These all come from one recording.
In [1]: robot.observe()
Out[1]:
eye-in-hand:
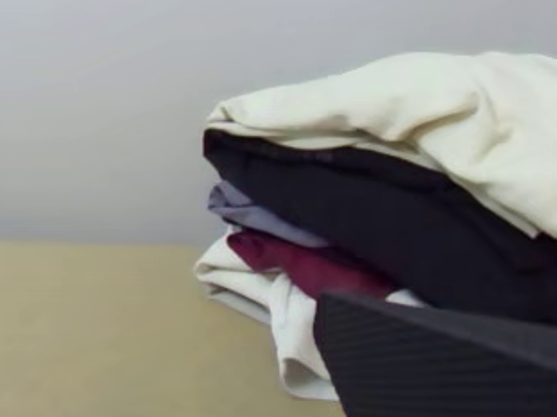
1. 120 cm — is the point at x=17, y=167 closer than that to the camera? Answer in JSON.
{"result": true}
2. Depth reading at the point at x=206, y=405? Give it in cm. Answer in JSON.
{"result_cm": 33.7}
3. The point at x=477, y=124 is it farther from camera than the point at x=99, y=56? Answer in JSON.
{"result": false}
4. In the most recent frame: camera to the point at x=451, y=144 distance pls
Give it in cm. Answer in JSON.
{"result_cm": 29.9}
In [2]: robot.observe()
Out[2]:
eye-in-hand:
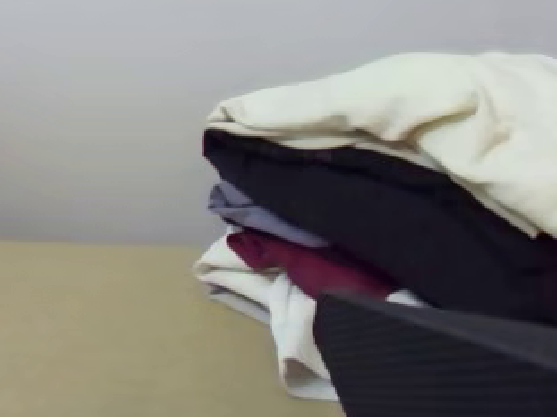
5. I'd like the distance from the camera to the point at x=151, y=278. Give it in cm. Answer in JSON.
{"result_cm": 50.3}
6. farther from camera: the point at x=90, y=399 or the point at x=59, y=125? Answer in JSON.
{"result": "point at x=59, y=125"}
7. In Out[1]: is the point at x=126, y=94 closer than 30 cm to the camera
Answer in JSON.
{"result": false}
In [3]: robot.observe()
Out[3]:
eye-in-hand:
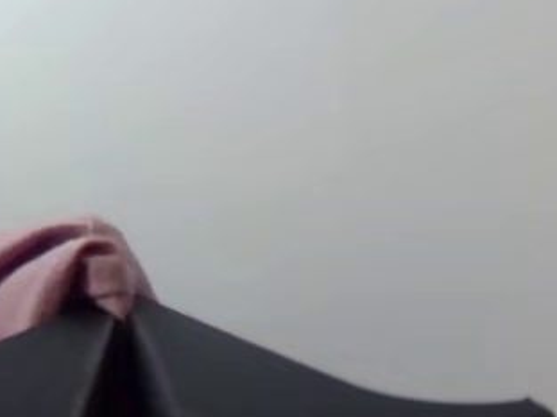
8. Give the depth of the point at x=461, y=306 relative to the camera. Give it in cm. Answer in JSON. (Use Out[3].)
{"result_cm": 57.9}
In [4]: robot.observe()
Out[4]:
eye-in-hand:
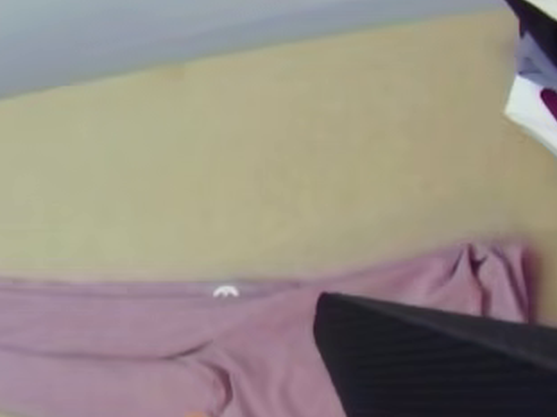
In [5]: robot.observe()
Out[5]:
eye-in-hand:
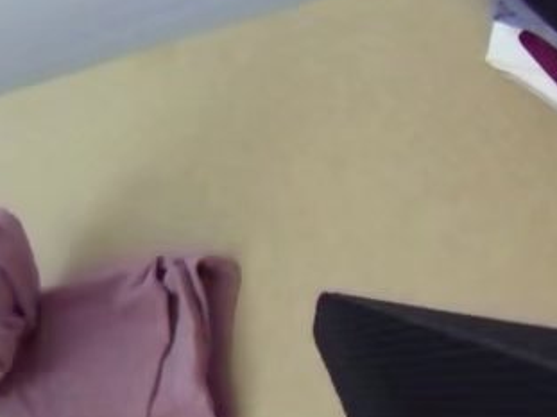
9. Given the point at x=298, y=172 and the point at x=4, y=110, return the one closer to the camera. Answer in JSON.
{"result": "point at x=298, y=172"}
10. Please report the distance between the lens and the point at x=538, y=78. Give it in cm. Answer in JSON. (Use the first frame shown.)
{"result_cm": 32.6}
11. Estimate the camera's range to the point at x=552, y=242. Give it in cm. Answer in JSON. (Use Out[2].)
{"result_cm": 26.0}
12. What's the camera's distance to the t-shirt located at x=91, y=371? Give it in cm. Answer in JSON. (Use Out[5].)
{"result_cm": 45.5}
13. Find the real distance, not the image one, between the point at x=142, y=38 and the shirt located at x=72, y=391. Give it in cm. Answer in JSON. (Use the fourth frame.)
{"result_cm": 40.0}
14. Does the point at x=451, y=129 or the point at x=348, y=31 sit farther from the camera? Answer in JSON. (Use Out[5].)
{"result": "point at x=348, y=31"}
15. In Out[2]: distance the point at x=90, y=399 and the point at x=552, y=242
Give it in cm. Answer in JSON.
{"result_cm": 25.8}
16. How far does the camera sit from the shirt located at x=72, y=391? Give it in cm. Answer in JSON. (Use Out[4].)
{"result_cm": 45.3}
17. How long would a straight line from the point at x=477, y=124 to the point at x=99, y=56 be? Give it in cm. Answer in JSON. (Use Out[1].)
{"result_cm": 43.5}
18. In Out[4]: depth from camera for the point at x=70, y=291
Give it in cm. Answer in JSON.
{"result_cm": 49.7}
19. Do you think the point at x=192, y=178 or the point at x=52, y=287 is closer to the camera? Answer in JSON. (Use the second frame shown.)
{"result": "point at x=52, y=287"}
